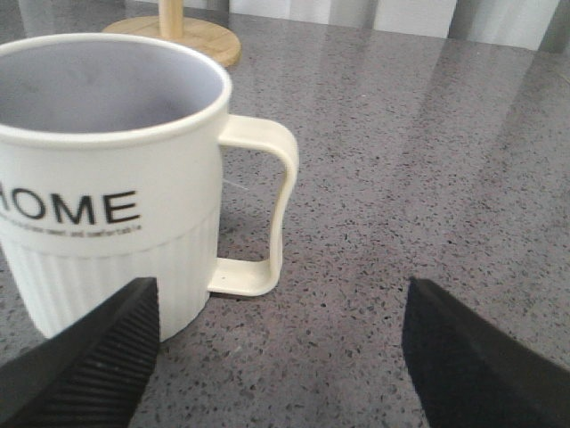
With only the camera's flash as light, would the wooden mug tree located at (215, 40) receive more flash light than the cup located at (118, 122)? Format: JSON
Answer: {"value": "no"}
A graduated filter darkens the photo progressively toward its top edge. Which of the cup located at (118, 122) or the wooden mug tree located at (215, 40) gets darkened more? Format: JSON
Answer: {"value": "the wooden mug tree"}
